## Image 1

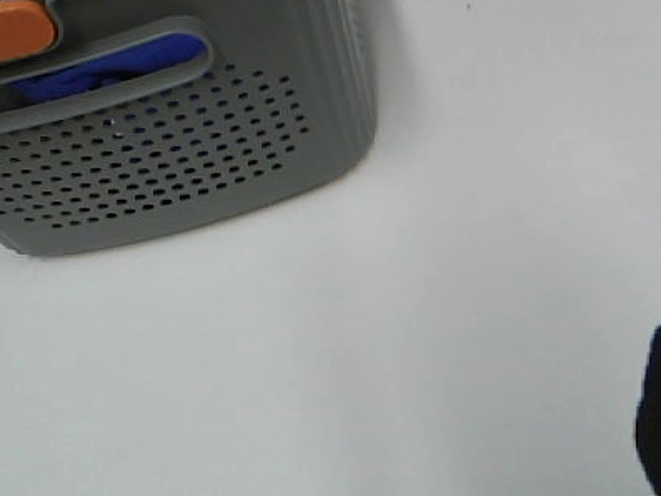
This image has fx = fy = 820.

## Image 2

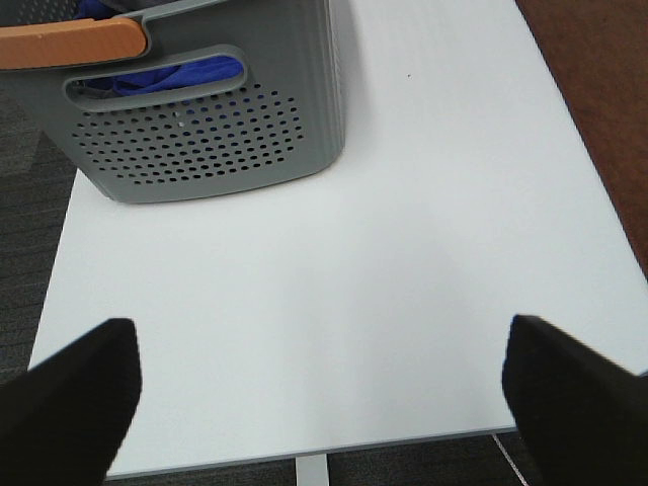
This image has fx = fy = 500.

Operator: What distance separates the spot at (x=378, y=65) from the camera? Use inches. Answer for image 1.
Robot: 19.5
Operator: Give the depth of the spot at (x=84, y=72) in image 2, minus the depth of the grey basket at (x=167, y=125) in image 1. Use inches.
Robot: -2.4
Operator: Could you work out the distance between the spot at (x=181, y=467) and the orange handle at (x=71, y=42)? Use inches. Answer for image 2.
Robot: 10.8
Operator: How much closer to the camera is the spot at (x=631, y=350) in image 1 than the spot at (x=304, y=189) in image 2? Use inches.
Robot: 2.6
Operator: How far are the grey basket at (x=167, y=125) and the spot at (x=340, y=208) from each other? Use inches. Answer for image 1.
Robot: 4.5
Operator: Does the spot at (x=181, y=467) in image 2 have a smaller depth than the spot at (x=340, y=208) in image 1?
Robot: yes
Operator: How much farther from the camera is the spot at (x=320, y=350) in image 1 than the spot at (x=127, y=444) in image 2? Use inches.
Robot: 2.6
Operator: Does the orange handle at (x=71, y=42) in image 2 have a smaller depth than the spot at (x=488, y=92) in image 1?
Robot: yes
